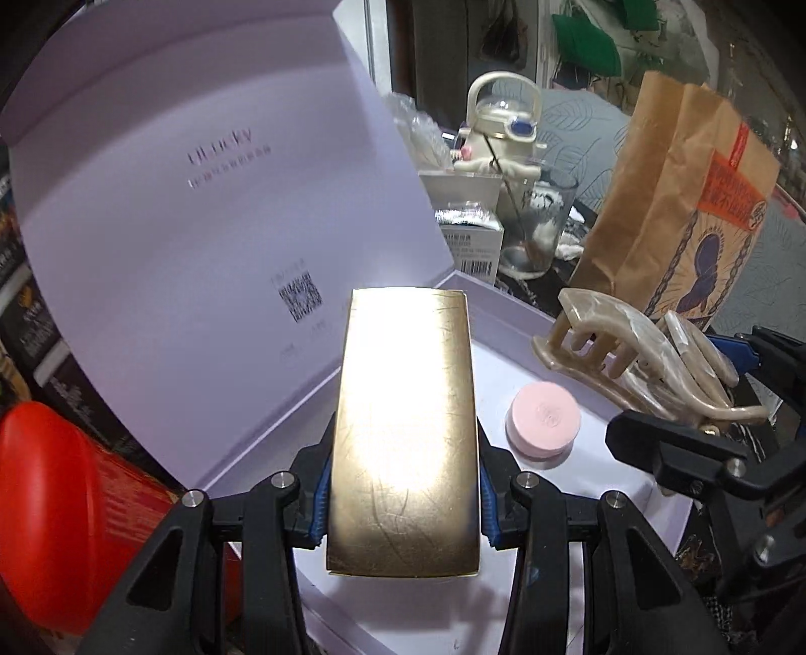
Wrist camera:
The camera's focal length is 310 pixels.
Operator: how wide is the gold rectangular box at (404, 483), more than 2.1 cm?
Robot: Yes.
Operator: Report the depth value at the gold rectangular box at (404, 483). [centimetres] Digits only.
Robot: 8.1
